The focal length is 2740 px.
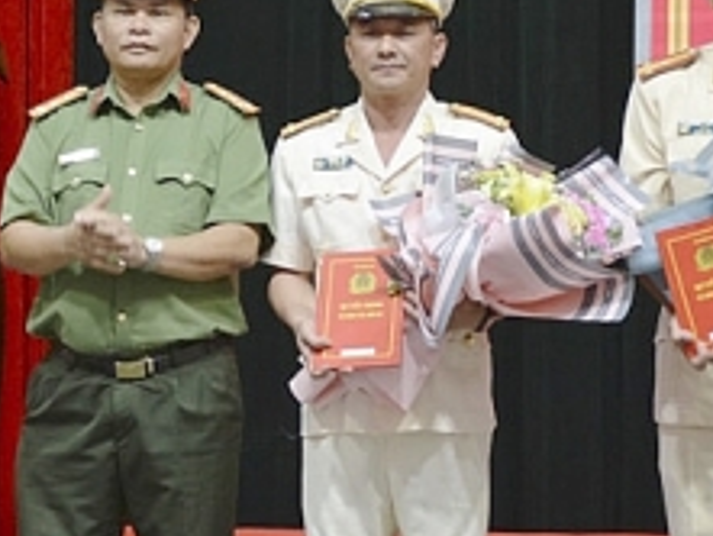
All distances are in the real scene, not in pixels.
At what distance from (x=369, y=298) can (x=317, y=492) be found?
35 centimetres

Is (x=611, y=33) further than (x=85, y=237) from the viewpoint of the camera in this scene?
Yes

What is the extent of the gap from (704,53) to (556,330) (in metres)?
1.97

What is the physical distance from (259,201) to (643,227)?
0.66 metres

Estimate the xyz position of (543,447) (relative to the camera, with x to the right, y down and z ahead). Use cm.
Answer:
(43, 41, 639)

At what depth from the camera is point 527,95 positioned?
21.1ft

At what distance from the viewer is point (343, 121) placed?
4572mm

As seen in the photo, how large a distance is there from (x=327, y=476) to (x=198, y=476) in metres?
0.22

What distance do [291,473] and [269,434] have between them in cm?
11

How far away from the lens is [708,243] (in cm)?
423

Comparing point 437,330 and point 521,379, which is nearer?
point 437,330

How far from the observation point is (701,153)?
4.39 meters

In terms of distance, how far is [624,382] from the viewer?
640 centimetres

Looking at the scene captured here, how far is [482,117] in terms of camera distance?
177 inches

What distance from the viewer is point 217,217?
452 cm

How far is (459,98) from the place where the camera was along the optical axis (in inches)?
254

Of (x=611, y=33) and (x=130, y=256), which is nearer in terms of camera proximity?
(x=130, y=256)

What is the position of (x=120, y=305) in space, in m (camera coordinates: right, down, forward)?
(-0.39, 0.06, 4.54)

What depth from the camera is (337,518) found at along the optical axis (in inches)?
174

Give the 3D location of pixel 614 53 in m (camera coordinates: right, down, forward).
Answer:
(0.60, -0.50, 6.45)

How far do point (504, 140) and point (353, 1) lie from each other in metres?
0.34
